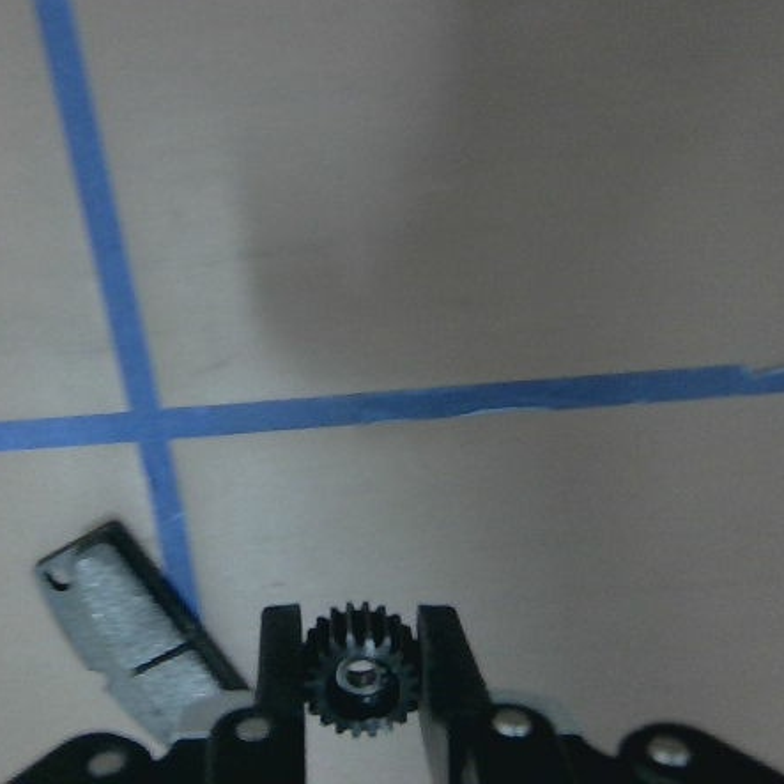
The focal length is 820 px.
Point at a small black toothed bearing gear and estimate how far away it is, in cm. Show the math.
Position in the image: (363, 655)
Opposite edges: (307, 668), (418, 668)
Apparent size = 418 - 307 = 111 px
Physical size ≈ 1.9 cm
Depth = focal length · physical size / apparent size = 820 · 1.9 / 111 = 14.0 cm
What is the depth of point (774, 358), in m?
0.243
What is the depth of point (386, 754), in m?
0.124
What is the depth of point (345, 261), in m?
0.242
